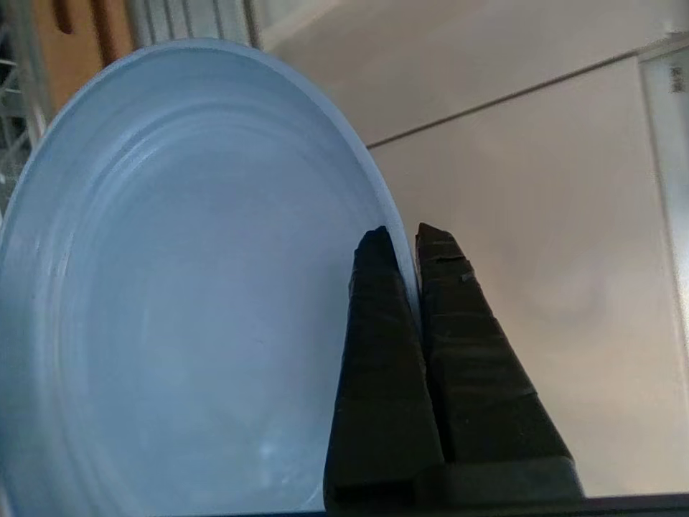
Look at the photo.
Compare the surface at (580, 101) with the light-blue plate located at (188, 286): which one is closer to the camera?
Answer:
the light-blue plate located at (188, 286)
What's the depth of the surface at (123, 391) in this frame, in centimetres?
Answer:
20.9 cm
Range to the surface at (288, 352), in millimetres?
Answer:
178 mm
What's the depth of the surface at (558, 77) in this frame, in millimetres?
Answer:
242 mm
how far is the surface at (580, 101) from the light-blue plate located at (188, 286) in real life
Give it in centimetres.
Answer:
21.2 cm
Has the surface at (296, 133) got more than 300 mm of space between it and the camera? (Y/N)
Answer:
N
